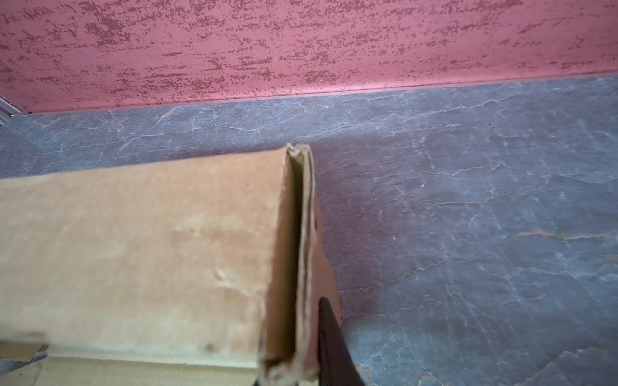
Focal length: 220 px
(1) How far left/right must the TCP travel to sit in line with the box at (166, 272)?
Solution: Left 4.8 cm
